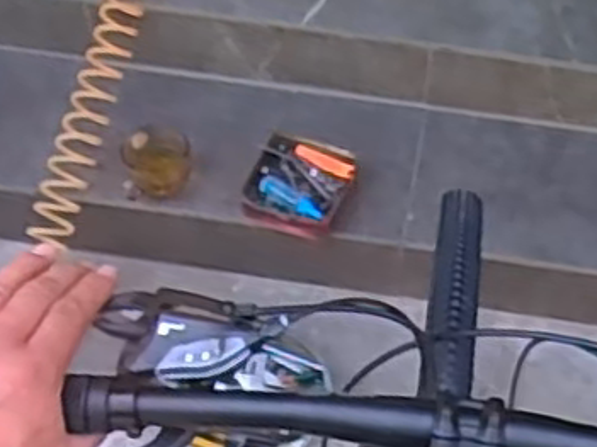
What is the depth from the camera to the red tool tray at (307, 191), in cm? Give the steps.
Edges: (253, 165), (346, 200)
Real span across the line of sight ≈ 16.2 cm
Apparent span = sqrt((346 - 253)^2 + (200 - 165)^2) = 99 px
Focal length ≈ 1020 px
Depth = focal length * real span / apparent span = 1020 * 16.2 / 99 = 166.9 cm
